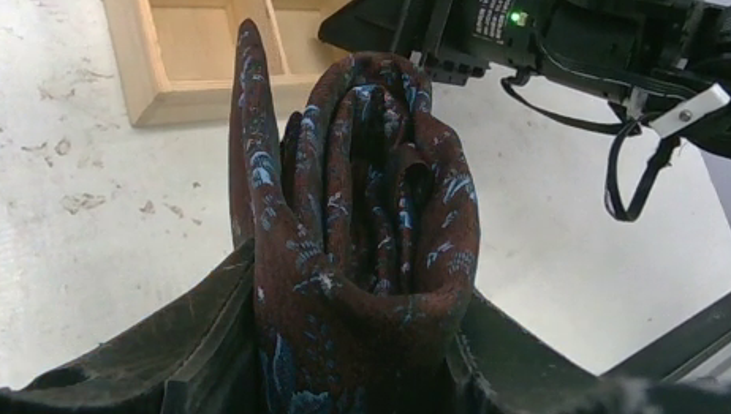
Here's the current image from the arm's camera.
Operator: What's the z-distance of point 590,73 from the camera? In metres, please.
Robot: 0.360m from the camera.
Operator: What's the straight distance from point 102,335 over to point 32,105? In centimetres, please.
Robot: Approximately 13.0cm.
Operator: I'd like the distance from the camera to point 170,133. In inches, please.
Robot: Looks like 16.1in.
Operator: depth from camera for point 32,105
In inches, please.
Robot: Estimated at 14.5in.
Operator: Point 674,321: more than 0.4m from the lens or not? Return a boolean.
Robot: True
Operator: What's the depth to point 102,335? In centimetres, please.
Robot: Approximately 36.1cm.
